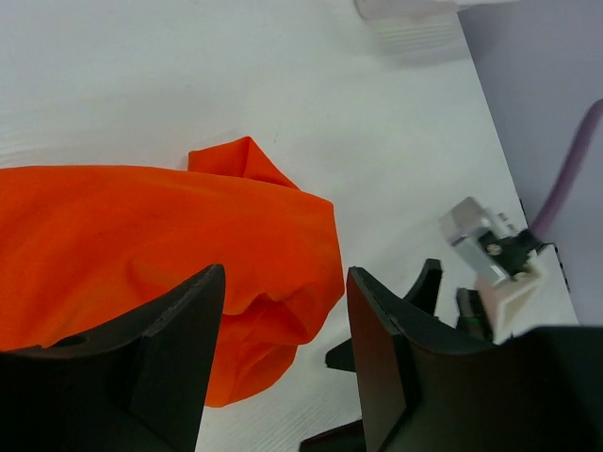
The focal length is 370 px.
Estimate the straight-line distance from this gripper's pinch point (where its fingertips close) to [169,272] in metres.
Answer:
0.088

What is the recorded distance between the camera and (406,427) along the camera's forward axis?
72mm

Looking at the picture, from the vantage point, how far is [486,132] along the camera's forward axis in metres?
0.550

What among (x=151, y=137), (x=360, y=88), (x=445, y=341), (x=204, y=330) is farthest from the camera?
(x=360, y=88)

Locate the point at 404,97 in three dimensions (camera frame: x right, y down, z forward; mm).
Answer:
(134, -169, 461)

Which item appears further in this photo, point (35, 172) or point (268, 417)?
point (268, 417)

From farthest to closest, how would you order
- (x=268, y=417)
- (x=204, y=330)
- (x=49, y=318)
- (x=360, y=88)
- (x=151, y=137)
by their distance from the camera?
(x=360, y=88)
(x=268, y=417)
(x=151, y=137)
(x=49, y=318)
(x=204, y=330)

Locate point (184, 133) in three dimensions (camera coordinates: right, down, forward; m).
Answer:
(-0.095, -0.083, 0.309)

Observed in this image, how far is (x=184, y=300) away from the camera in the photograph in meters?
0.104

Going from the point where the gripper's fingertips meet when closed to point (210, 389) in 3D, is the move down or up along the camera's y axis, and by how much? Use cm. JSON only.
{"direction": "down", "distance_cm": 10.0}

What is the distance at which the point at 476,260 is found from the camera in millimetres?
186

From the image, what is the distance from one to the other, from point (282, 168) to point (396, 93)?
201 mm

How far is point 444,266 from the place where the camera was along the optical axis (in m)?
0.464

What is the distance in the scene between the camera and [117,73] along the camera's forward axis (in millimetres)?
286

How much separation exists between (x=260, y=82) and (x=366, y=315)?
0.303 m

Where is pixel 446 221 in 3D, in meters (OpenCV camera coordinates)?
(0.085, -0.006, 0.212)

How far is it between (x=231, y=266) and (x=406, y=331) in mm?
147

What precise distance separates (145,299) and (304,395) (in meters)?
0.194

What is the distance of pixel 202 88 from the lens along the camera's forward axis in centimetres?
32.1

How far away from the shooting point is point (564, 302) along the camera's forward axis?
60.7 cm

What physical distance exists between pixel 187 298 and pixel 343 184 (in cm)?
30.6

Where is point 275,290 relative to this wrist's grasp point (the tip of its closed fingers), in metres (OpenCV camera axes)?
(-0.008, 0.018, 0.073)

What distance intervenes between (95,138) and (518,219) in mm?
579

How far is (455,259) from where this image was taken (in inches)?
18.77

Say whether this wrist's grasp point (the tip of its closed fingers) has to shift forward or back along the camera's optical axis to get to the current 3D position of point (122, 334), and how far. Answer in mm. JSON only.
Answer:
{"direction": "back", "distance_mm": 71}

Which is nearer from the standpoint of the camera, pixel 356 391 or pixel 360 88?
pixel 356 391
